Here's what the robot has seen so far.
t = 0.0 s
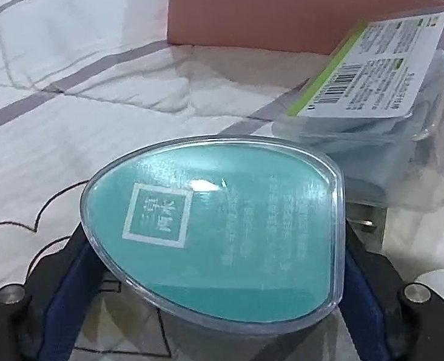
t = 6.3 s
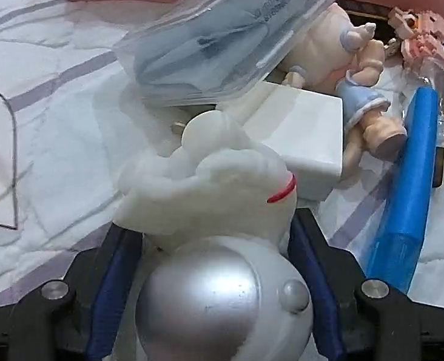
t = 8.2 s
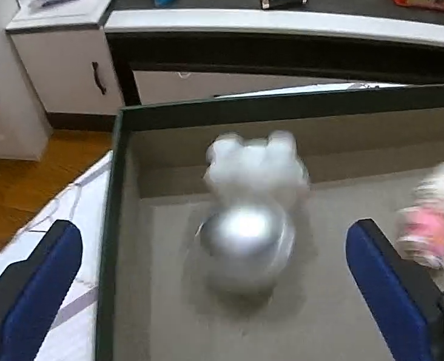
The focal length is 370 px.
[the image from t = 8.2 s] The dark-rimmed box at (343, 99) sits 19.8 cm from the camera.
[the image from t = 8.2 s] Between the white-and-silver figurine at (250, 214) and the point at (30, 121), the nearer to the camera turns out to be the white-and-silver figurine at (250, 214).
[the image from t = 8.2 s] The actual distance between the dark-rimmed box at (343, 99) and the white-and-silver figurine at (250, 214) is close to 8.6 cm.
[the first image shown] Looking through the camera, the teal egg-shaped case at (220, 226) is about 9.2 cm away.
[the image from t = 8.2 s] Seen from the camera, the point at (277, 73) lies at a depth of 92.7 cm.
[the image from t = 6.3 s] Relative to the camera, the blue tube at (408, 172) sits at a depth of 13.0 cm.
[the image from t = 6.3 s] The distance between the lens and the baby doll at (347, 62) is 14.8 cm.
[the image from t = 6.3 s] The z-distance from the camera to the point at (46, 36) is 15.8 cm.
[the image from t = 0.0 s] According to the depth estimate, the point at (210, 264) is 8.8 cm from the camera.
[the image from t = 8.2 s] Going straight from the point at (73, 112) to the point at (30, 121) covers 14.7 cm.
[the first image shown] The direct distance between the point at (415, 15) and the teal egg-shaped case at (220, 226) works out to 11.9 cm.
